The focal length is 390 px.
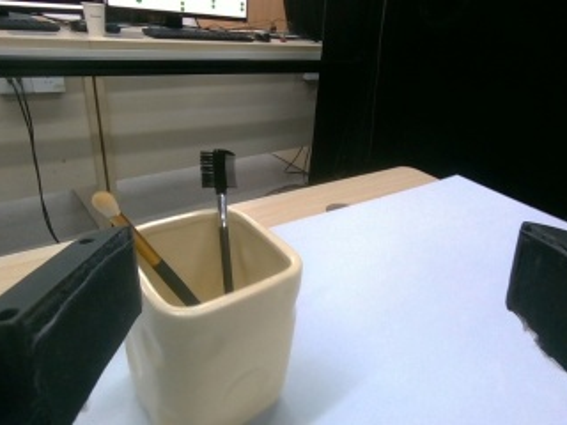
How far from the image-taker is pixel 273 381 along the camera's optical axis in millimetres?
232

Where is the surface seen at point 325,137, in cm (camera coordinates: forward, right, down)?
(150.4, 16.3, -29.4)

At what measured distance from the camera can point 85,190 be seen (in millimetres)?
1410

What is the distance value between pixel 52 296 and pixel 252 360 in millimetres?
158

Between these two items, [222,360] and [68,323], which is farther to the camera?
[222,360]

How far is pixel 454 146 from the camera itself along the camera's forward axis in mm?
1296

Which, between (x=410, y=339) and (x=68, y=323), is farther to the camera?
(x=410, y=339)

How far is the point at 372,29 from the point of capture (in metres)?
1.351

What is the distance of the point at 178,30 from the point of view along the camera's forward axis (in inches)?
59.19

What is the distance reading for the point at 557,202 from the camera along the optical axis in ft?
3.430

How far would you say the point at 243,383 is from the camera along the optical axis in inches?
8.26

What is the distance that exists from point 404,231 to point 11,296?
455 millimetres

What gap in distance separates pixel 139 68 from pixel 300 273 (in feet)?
3.018

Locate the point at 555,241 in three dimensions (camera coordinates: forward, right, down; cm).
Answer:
(7.9, 5.6, 0.6)

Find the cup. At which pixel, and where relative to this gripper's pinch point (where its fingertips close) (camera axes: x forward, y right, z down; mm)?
(215,340), offset (64, -42, 52)

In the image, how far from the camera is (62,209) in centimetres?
151.0

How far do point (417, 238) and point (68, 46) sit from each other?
3.842ft

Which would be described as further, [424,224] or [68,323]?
[424,224]
